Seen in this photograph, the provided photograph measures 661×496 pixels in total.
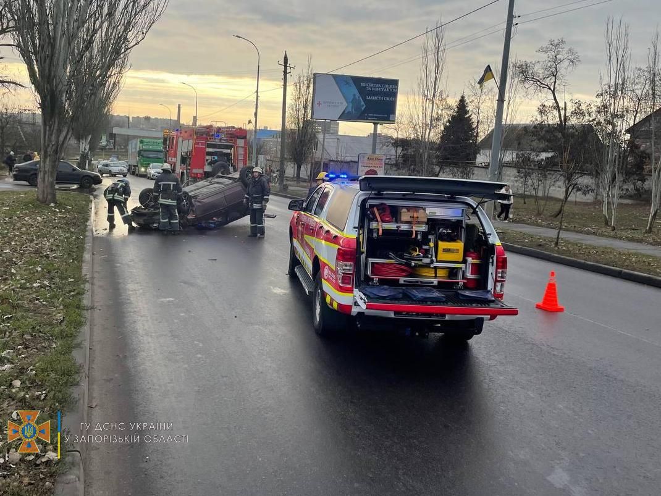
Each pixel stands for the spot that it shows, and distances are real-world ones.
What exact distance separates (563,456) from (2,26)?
962 inches

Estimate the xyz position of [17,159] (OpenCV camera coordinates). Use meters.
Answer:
(-24.87, -7.02, 45.16)

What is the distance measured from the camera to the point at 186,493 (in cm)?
337

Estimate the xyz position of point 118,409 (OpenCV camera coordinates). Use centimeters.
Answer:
(-166, 126, 445)

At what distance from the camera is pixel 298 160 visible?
145 feet

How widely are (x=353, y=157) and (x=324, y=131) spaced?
27.0 m

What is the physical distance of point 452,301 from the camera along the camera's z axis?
554 cm

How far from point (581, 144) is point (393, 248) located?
931 inches

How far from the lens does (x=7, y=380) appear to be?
14.5 feet

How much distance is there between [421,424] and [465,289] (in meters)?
2.12

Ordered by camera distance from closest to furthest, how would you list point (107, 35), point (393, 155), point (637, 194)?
1. point (107, 35)
2. point (637, 194)
3. point (393, 155)

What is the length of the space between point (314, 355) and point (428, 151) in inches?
708

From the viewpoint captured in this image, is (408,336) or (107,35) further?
(107,35)

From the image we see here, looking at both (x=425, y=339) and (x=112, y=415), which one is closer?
(x=112, y=415)

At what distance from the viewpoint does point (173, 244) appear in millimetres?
12609

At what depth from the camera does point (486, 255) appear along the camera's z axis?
5973 mm

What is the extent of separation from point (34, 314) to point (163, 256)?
5001mm

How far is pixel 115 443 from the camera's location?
396 centimetres

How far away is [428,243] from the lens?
6.29 m

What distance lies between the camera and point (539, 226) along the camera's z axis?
20.5 metres

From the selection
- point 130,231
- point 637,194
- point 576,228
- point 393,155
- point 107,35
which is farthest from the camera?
point 393,155

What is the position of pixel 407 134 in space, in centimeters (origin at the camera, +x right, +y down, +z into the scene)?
(459, -675, 3391)
